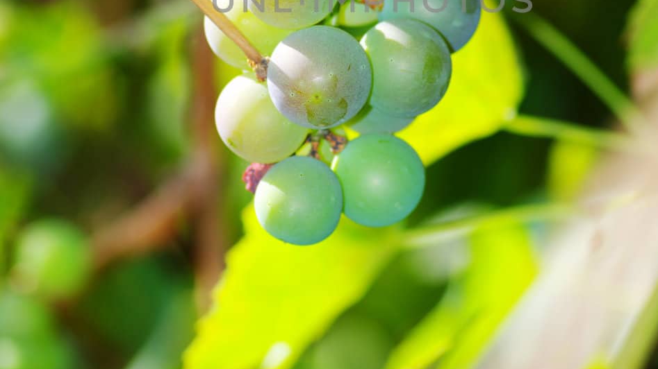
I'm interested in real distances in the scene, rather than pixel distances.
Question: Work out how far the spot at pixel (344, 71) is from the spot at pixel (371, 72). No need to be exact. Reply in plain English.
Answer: About 1 cm, straight-line.

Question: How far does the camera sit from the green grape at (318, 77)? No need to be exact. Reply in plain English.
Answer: Roughly 19 cm.

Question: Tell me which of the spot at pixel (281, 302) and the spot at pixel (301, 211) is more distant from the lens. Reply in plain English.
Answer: That's the spot at pixel (281, 302).

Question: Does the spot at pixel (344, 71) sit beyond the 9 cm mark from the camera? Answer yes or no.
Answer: Yes.

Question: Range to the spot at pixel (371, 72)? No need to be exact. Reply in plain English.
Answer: It's 20 cm away.

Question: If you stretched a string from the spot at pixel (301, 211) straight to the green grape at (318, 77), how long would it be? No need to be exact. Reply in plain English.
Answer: Approximately 2 cm.

